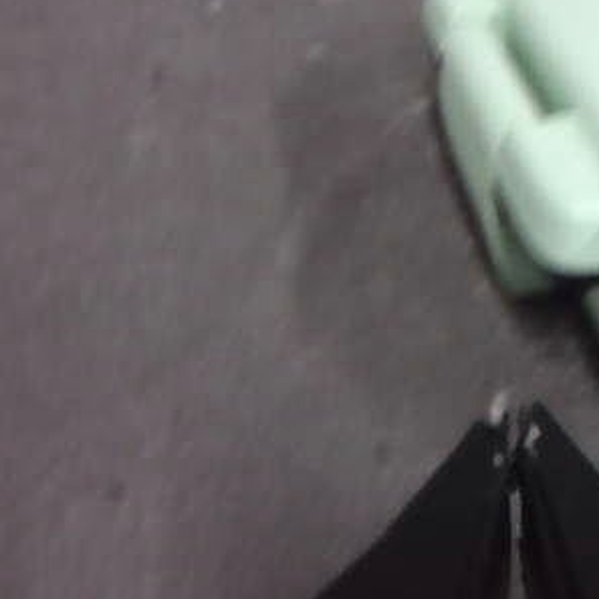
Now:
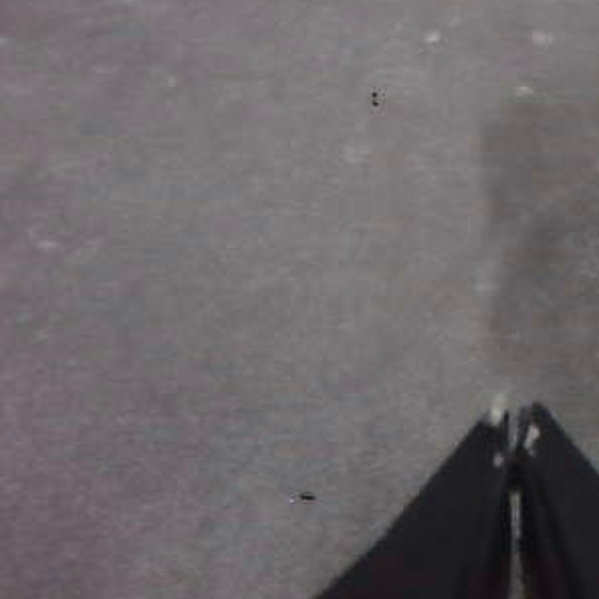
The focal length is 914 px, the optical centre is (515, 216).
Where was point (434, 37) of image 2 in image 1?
[217, 5]
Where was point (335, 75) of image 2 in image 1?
[114, 56]
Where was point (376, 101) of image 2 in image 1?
[159, 80]
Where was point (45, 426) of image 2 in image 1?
out of view
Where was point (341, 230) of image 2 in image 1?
[133, 220]
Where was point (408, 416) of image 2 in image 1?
[216, 399]
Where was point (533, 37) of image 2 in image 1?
out of view
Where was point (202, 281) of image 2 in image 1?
out of view
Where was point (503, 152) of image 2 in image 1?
[297, 119]
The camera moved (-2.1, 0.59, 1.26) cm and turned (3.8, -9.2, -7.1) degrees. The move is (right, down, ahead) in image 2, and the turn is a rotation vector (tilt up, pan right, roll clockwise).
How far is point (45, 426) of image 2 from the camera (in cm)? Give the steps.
Match in image 1: out of view, so can't triangulate
Depth by eye ≈ 27.3 cm
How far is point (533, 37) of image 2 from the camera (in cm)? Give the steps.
Match in image 1: out of view, so can't triangulate
Depth by eye ≈ 53.1 cm
